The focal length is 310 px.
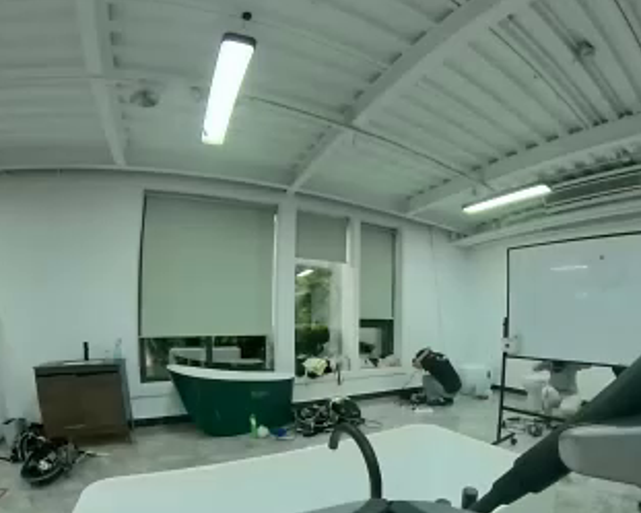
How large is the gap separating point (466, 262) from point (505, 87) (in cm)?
345.8

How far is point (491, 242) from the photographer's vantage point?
15.090 ft

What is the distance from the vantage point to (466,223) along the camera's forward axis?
15.844 ft

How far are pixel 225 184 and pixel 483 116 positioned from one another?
2728mm

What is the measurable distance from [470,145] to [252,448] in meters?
3.436

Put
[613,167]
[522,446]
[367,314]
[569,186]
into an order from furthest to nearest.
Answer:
[367,314] → [569,186] → [613,167] → [522,446]

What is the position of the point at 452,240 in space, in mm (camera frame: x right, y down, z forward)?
(2145, -348, 4969)

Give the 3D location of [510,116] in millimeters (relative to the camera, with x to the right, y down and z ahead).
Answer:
(1505, -1277, 2371)

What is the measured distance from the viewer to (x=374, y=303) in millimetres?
4322

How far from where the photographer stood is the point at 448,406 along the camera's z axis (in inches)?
128.65

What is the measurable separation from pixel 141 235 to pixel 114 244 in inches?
11.38

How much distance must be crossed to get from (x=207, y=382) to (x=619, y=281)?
10.522ft

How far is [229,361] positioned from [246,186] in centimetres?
202.7

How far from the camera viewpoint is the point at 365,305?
4.266m

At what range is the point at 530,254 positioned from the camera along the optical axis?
2.029 metres

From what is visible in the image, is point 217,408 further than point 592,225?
No

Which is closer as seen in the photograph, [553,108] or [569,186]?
[553,108]

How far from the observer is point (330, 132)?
2.886 m

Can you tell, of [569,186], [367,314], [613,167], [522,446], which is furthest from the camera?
[367,314]

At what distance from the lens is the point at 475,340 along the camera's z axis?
4498 mm

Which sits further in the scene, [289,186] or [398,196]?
[398,196]

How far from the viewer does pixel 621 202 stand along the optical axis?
8.575 feet

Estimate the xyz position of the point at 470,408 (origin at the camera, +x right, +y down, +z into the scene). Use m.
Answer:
(1.801, 1.779, 3.132)
